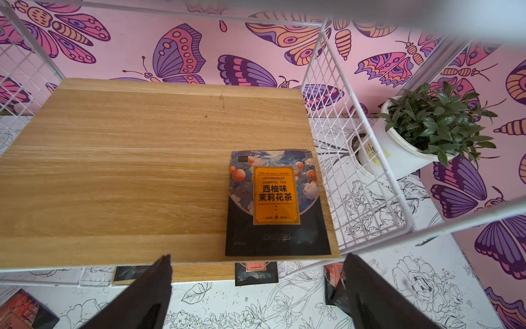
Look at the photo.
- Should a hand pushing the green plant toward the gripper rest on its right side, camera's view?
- Yes.
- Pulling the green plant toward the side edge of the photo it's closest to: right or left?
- Right.
